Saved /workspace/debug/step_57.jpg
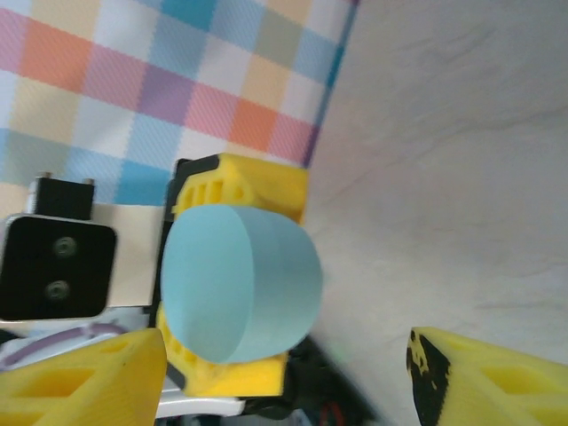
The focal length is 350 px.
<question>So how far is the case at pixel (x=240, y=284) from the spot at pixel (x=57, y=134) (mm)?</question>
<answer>640mm.</answer>
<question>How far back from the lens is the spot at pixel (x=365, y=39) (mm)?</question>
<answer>628mm.</answer>
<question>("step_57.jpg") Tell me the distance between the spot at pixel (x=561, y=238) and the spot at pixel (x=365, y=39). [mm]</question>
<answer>481mm.</answer>
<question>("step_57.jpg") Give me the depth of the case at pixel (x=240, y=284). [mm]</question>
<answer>79mm.</answer>
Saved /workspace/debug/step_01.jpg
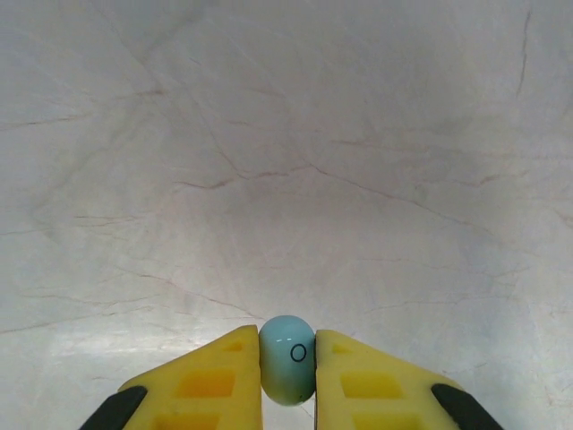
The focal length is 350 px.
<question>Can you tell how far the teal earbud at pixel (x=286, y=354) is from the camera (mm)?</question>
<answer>81mm.</answer>
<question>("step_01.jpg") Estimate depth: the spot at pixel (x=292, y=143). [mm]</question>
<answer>177mm.</answer>
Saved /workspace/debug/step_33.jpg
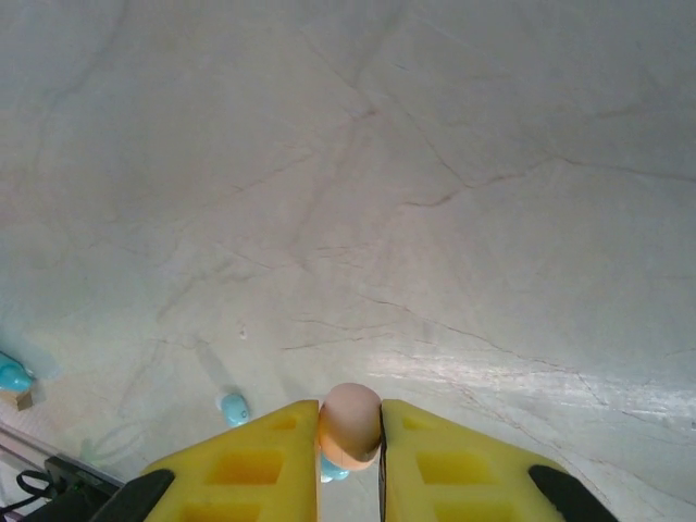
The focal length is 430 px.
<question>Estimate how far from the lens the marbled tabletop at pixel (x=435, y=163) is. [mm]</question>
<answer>188mm.</answer>
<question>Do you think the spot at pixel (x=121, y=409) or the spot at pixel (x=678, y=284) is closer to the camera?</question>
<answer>The spot at pixel (x=678, y=284).</answer>
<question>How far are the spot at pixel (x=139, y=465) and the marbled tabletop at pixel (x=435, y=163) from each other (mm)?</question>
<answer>382mm.</answer>
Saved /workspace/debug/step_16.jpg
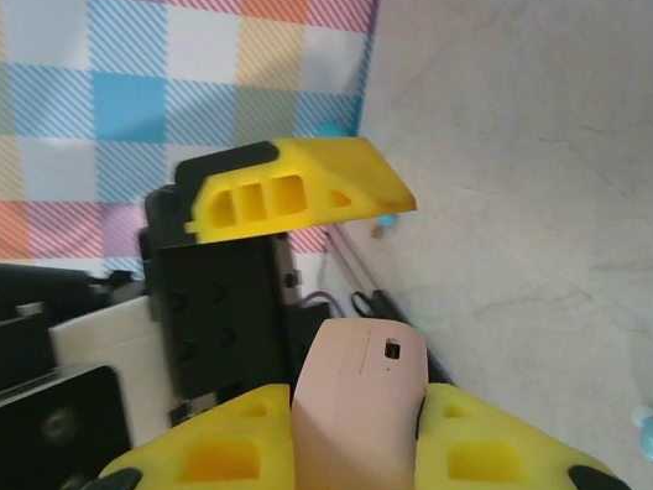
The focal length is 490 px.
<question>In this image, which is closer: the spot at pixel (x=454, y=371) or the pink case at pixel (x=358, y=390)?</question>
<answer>The pink case at pixel (x=358, y=390).</answer>
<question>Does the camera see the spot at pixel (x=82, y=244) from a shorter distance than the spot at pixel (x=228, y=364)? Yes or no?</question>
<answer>No.</answer>
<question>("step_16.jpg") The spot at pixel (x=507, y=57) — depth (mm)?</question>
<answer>367mm.</answer>
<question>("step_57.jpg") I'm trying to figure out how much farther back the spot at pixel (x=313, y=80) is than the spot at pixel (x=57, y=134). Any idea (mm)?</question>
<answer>155mm.</answer>
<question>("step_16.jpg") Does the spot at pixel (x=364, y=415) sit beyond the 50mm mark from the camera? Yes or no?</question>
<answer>Yes.</answer>
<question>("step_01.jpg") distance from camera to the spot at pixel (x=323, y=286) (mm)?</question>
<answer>184mm.</answer>
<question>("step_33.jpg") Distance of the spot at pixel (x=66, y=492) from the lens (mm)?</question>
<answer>440mm.</answer>
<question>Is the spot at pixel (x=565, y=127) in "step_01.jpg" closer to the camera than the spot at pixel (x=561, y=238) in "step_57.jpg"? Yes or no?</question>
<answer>Yes.</answer>
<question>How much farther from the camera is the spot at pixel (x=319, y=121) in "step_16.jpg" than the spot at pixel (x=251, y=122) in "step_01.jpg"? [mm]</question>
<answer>531mm.</answer>
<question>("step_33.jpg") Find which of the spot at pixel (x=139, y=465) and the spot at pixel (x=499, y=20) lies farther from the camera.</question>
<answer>The spot at pixel (x=139, y=465).</answer>
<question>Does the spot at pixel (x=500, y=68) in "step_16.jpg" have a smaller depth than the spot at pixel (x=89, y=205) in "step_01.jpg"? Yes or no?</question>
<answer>No.</answer>
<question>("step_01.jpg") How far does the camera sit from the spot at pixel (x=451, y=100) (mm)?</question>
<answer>180mm.</answer>
